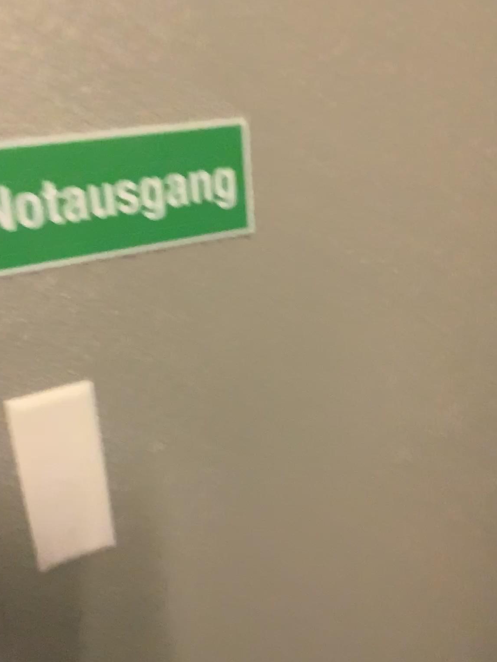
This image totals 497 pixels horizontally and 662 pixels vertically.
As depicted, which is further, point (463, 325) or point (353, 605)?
point (353, 605)

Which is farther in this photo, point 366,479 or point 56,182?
point 366,479

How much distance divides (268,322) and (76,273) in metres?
0.24

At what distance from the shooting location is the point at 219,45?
693mm

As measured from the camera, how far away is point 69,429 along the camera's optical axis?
0.72m

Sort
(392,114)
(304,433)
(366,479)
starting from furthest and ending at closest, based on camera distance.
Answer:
(366,479) → (304,433) → (392,114)

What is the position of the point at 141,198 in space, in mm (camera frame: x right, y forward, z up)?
(-108, 693, 133)

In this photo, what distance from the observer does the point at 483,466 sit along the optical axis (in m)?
1.01

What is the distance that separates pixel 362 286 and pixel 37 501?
1.48ft

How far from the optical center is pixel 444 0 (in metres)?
0.78

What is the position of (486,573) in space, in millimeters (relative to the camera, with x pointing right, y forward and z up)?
(369, 1074, -376)

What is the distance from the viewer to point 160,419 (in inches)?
30.6

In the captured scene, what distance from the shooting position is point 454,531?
1.03 metres

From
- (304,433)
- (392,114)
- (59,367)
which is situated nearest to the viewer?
(59,367)

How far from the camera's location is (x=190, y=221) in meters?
0.73

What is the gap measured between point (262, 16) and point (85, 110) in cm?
21

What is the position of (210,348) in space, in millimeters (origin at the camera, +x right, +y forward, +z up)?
(-44, 783, -20)

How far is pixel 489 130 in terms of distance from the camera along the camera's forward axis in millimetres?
846

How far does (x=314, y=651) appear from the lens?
0.99m

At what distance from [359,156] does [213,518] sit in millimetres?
468

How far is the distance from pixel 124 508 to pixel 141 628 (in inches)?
6.8

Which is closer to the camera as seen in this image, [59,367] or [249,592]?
[59,367]

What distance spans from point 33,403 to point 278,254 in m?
0.31
